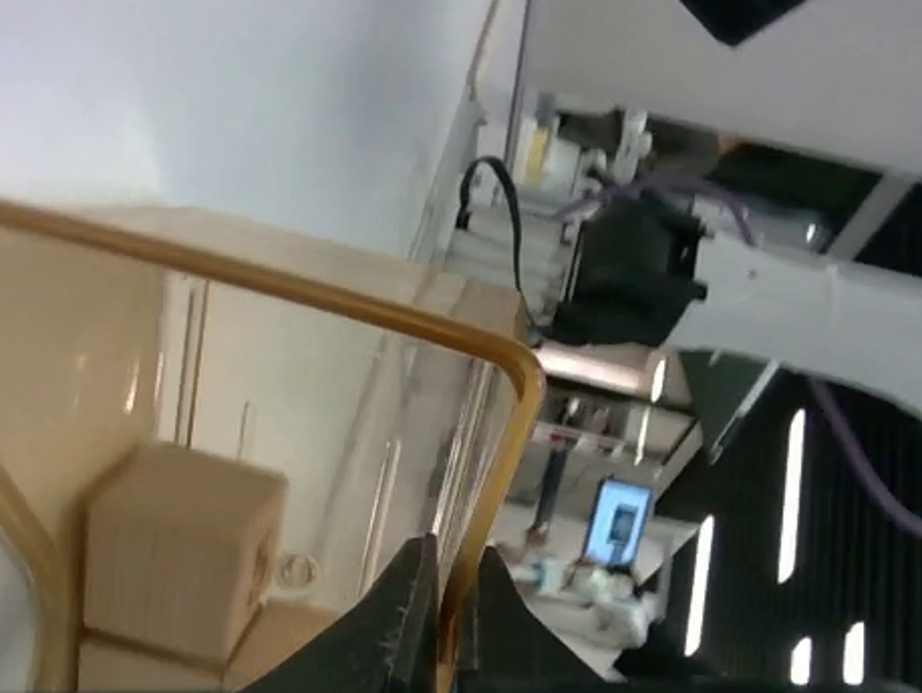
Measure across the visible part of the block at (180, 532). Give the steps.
True size ≈ 4.3 cm
Edge pixels: (148, 654), (203, 451)
Apparent size = √((203 − 148)² + (654 − 451)²) = 210 px
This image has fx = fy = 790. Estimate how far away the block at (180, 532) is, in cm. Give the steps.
Distance from the camera = focal length × true size ÷ apparent size = 790 × 4.3 ÷ 210 = 16.2 cm
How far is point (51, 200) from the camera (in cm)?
11.6
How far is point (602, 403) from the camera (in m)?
3.807
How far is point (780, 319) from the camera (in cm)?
49.2
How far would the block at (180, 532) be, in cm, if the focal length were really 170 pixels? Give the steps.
Distance from the camera = focal length × true size ÷ apparent size = 170 × 4.3 ÷ 210 = 3.5 cm
